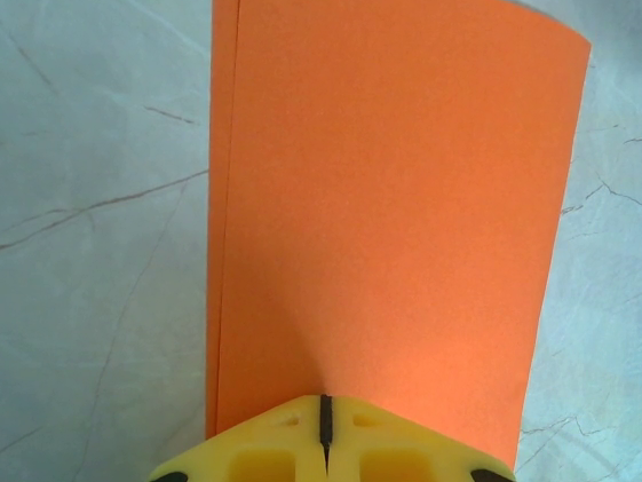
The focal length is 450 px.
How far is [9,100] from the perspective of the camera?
5.5cm

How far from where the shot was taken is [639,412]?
0.200 metres

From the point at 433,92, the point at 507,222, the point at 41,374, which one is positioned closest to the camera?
the point at 41,374

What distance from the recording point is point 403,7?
0.084 meters

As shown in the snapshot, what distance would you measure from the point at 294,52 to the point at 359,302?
0.162ft

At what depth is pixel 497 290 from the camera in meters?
0.119

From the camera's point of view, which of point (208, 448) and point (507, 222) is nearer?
point (208, 448)

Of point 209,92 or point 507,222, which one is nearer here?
point 209,92

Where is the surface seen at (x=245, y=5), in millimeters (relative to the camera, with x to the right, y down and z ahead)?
(-11, -35, 68)

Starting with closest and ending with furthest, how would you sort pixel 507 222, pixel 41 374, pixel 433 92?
pixel 41 374, pixel 433 92, pixel 507 222

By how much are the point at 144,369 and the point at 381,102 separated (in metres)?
0.063

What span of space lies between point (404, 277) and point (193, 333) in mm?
47

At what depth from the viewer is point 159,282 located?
0.229 ft

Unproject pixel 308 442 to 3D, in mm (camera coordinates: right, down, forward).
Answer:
(-2, 32, 69)

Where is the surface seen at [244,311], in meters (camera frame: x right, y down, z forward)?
(-0.013, 0.012, 0.079)

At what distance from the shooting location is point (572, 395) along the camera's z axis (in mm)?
159

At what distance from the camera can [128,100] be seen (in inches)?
2.45

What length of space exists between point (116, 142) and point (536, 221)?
10.6 centimetres

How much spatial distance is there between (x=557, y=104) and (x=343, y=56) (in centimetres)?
6.8

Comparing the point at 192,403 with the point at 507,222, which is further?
the point at 507,222

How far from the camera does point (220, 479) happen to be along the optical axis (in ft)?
0.204

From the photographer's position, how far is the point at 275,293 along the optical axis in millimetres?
82
